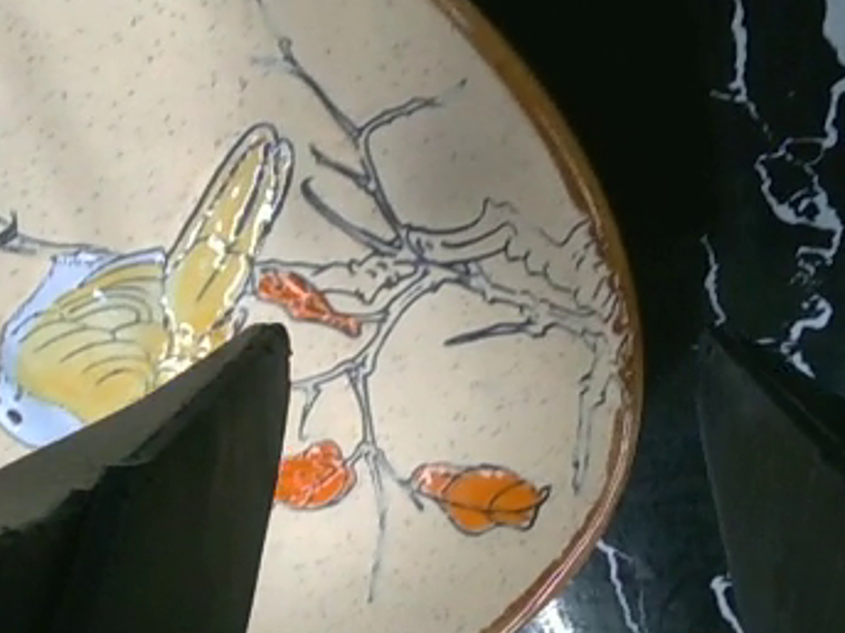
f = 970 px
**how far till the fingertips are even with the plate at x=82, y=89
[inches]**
1.6 in.

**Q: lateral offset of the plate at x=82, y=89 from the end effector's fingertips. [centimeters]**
Left 6.9 cm.

